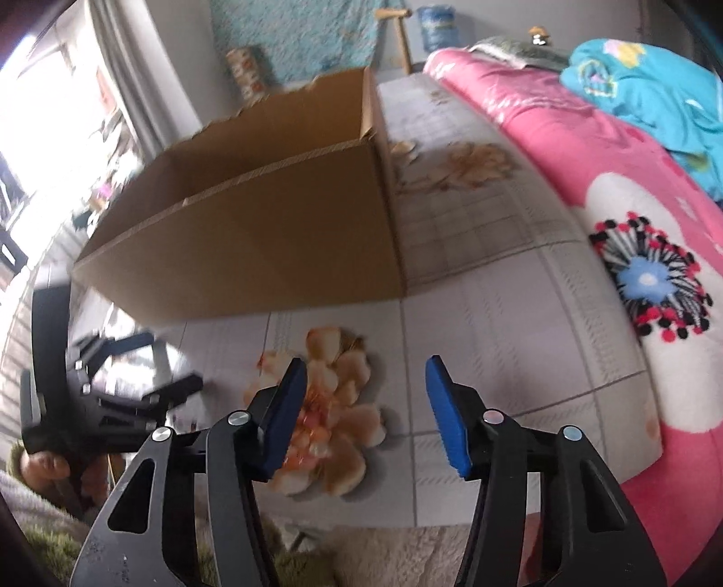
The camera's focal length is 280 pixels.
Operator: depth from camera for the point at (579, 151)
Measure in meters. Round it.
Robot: Approx. 0.19 meters
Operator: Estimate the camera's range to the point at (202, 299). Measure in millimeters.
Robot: Approx. 184 millimeters
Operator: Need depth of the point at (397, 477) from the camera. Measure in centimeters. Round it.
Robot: Approx. 12 centimeters
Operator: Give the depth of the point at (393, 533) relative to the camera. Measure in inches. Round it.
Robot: Approx. 4 inches
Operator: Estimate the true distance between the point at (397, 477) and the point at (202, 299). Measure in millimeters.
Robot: Approx. 180 millimeters
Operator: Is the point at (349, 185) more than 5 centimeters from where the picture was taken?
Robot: Yes
